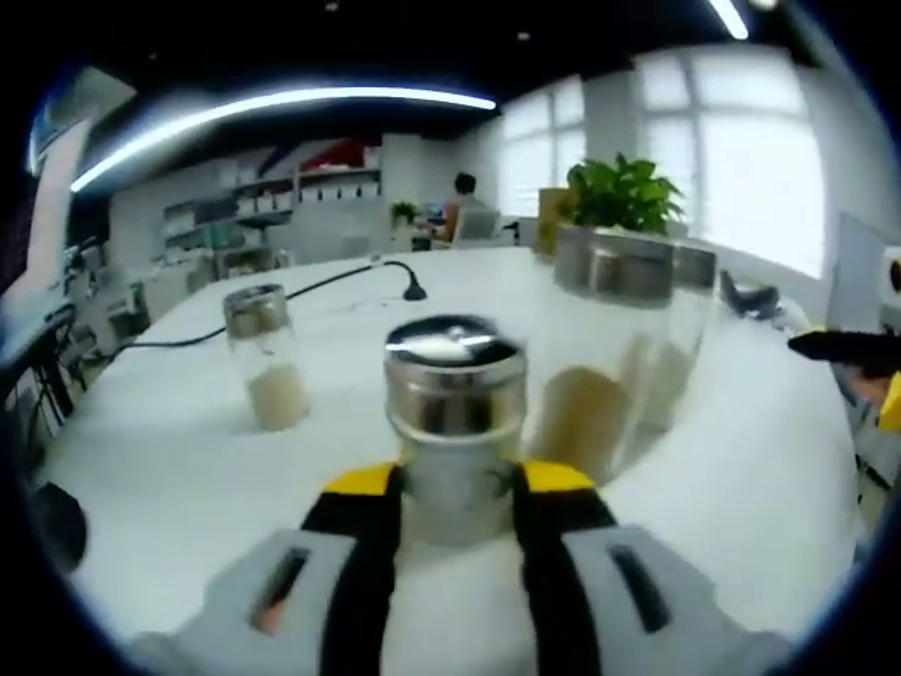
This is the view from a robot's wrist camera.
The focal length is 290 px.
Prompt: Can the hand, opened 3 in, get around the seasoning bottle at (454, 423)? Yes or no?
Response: Yes

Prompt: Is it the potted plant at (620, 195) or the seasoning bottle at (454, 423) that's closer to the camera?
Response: The seasoning bottle

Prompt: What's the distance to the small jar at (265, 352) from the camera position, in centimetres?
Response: 14.6 cm

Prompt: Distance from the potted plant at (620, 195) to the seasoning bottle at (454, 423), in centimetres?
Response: 84.1 cm

